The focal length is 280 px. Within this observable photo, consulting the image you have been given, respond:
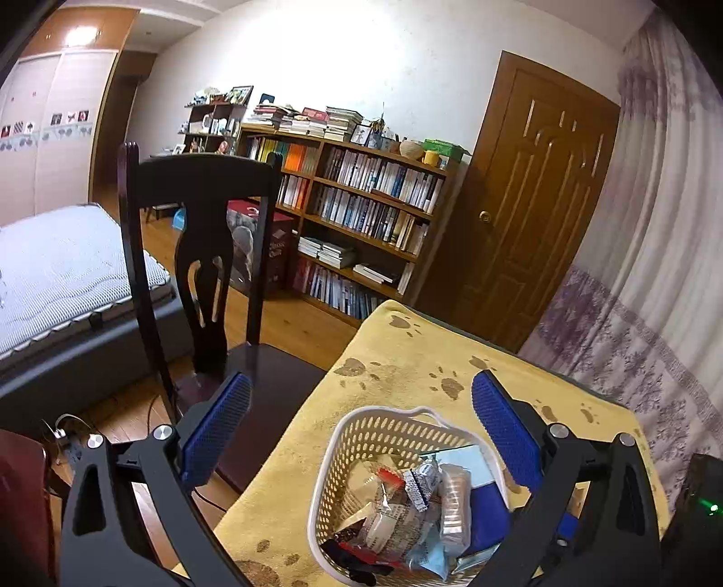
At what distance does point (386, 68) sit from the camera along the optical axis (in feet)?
4.68

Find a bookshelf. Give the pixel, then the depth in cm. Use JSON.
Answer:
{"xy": [362, 221], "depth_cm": 167.9}

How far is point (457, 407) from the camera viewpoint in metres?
0.36

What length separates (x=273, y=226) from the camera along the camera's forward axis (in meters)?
1.61

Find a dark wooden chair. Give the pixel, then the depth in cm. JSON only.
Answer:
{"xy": [199, 253], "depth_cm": 52.0}

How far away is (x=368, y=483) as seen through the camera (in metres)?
0.17

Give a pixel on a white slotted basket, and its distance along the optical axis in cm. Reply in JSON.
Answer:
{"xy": [362, 434], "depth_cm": 23.4}

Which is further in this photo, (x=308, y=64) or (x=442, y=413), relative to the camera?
(x=308, y=64)

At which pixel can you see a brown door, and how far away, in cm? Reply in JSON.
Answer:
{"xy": [533, 203], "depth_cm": 135.6}

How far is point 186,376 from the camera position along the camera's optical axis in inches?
22.83

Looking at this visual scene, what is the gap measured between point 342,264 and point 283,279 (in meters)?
0.47

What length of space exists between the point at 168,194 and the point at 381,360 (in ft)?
1.54

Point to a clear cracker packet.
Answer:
(454, 506)

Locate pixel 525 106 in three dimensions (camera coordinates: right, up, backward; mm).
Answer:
(1014, 1150, -1162)

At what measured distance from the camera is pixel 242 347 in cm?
75.5

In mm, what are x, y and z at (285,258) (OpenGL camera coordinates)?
(-503, 255, -1855)

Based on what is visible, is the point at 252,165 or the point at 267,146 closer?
the point at 252,165

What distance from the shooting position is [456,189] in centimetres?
152.4

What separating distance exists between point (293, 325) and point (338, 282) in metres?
0.41

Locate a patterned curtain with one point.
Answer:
(655, 271)

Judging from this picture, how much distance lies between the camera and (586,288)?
3.467 feet

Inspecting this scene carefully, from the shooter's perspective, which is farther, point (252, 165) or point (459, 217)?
point (459, 217)

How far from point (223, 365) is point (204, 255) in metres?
0.31
